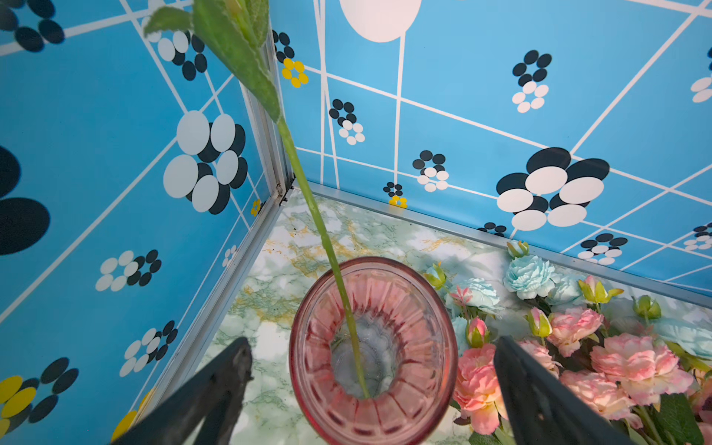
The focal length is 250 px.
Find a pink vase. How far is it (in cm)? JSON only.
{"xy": [396, 305], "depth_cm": 18.7}
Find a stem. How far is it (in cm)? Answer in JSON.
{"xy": [641, 411], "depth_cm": 27.4}
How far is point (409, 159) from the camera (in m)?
0.423
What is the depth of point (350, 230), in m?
0.443
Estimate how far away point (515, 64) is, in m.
0.293
